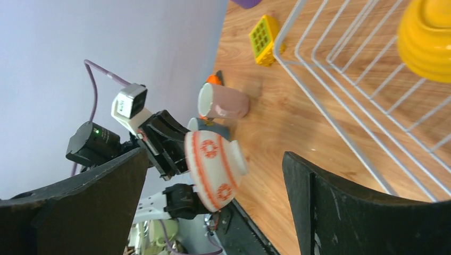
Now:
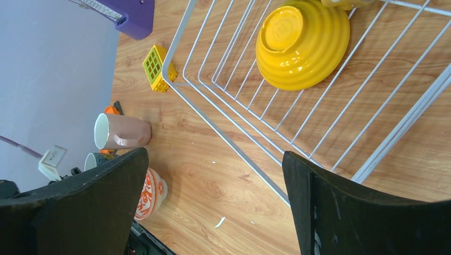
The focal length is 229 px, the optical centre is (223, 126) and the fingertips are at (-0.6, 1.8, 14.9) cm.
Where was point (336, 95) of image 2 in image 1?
out of view
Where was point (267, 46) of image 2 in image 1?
[424, 20]
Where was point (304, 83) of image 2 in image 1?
out of view
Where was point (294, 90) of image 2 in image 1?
[448, 83]
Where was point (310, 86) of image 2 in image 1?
out of view
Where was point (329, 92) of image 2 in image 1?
out of view
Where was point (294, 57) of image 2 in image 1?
out of view
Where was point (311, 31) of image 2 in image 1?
out of view
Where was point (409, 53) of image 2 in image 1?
out of view
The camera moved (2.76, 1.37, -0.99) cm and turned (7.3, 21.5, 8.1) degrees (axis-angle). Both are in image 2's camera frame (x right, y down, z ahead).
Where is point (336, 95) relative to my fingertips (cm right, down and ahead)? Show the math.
Match in image 1: out of view, so can't triangulate
Depth by eye ≈ 28.9 cm
Right of the camera ≈ 14.5 cm
Down from the camera ≈ -3.9 cm
From the fingertips = (right, down, depth) − fingertips = (14.5, -3.9, 28.9) − (-0.6, 1.8, 14.9) = (15.1, -5.7, 14.0) cm
Between the fingers? no
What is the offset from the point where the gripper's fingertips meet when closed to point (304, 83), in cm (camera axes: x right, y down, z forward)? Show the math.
Match in image 1: out of view, so can't triangulate
Depth by eye ≈ 28.3 cm
Right of the camera = (x − centre x) × depth / focal length = (304 − 223) × 28.3 / 229 = 10.0 cm
Down from the camera = (y − centre y) × depth / focal length = (83 − 126) × 28.3 / 229 = -5.3 cm
From the fingertips = (right, down, depth) − fingertips = (10.0, -5.3, 28.3) − (-0.6, 1.8, 14.9) = (10.6, -7.1, 13.4) cm
Between the fingers? no
